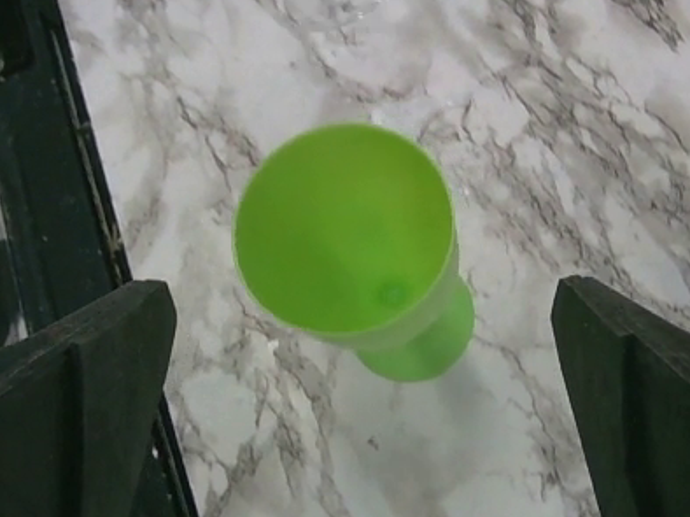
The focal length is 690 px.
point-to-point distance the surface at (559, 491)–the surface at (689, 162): 0.203 metres
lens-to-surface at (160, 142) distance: 0.481 metres
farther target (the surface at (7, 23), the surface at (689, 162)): The surface at (7, 23)
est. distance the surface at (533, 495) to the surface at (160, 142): 0.327 metres
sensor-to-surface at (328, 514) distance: 0.387 metres
